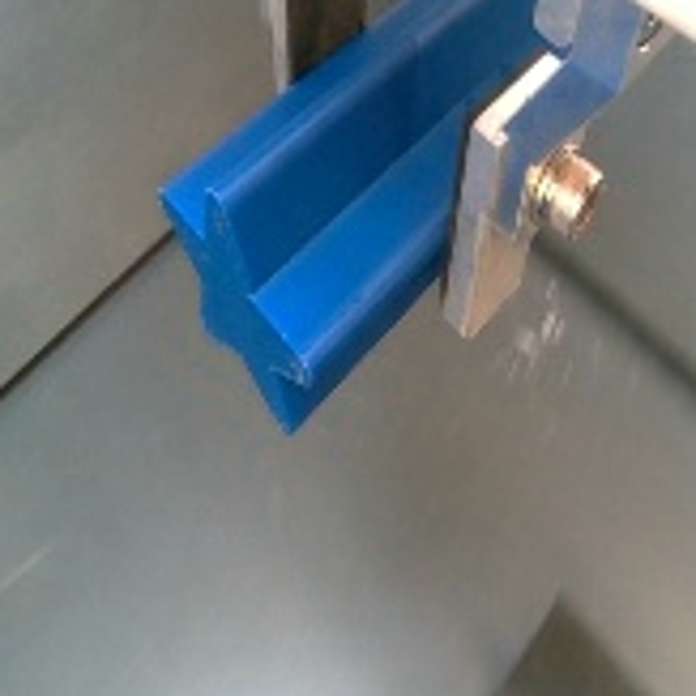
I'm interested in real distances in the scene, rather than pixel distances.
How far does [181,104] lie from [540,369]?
221mm

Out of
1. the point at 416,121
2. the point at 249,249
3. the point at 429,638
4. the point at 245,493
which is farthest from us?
the point at 245,493

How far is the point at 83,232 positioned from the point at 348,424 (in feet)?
0.527

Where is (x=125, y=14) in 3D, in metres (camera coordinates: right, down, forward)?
(-0.117, -0.132, 0.351)

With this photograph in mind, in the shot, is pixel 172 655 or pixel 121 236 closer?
pixel 172 655

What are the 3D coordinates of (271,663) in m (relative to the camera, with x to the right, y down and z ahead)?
(-0.033, 0.103, 0.290)

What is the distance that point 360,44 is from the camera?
14.4 cm

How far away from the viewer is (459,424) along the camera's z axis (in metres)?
0.327

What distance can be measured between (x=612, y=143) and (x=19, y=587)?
32.8 cm

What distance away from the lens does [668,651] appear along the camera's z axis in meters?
0.281

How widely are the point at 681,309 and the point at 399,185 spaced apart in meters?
0.237

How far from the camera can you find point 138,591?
306 millimetres

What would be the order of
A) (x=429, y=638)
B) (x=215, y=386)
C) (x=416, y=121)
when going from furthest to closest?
(x=215, y=386)
(x=429, y=638)
(x=416, y=121)

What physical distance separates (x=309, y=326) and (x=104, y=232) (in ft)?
0.902

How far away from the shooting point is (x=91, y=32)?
1.130ft

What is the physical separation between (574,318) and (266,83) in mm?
202

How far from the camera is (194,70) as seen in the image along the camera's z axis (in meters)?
0.372

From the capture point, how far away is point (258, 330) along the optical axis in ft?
0.412

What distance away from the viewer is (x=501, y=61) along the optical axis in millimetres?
157

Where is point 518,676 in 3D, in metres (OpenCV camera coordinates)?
(0.069, 0.099, 0.268)

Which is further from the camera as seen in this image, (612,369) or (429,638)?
(612,369)

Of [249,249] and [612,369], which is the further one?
[612,369]

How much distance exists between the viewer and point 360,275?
12.3 cm
